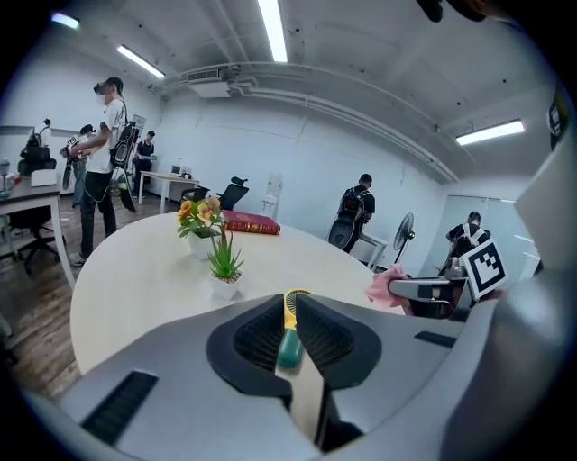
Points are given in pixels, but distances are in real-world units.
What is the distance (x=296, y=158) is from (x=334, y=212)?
55.51 inches

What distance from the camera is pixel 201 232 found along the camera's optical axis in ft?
1.036

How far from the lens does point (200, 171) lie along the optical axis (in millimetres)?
2851

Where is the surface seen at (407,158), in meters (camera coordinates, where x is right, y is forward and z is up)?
(2.888, 2.484, 1.746)

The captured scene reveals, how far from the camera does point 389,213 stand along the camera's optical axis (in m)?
2.741

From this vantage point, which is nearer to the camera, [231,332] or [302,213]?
[231,332]

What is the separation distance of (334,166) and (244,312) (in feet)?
10.195

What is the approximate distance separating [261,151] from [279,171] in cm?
59.5

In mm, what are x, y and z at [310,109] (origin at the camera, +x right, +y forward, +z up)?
(496, 2447, 2678)

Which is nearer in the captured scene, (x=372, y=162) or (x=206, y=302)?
(x=206, y=302)

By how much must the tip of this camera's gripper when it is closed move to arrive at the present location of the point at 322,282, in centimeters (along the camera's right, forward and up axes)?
(9.6, 28.7, -10.9)

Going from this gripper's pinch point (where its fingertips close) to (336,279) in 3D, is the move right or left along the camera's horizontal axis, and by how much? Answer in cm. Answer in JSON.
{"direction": "right", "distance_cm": 15.6}

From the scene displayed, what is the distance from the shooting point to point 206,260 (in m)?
0.327

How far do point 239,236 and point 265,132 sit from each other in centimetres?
300.9

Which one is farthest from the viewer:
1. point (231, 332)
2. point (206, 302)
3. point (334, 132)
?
point (334, 132)

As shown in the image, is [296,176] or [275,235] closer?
[275,235]

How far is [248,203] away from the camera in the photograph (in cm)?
291.2

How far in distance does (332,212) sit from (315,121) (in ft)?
6.806

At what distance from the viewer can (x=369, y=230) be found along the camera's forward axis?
2826 millimetres

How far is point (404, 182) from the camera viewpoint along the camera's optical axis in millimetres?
2602

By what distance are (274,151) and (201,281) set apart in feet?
9.881

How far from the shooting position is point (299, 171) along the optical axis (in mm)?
2728

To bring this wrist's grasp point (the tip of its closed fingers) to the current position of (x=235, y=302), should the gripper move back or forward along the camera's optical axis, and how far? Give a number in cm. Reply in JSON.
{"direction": "forward", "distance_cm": 12.8}

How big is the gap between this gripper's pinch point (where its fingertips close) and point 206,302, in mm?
206

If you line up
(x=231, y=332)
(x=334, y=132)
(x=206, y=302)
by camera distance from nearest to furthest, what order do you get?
(x=231, y=332) → (x=206, y=302) → (x=334, y=132)

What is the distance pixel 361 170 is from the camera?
264.2 centimetres

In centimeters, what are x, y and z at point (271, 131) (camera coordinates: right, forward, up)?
(-35.8, 260.5, 215.9)
